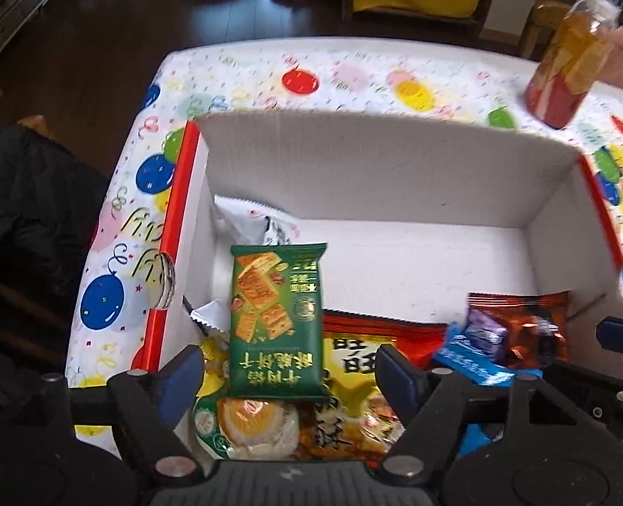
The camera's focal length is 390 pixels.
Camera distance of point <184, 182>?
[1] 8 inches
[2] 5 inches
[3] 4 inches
[1]
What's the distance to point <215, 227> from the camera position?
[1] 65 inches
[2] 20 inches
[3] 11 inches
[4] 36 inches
[3]
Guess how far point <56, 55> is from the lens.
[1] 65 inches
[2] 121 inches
[1]
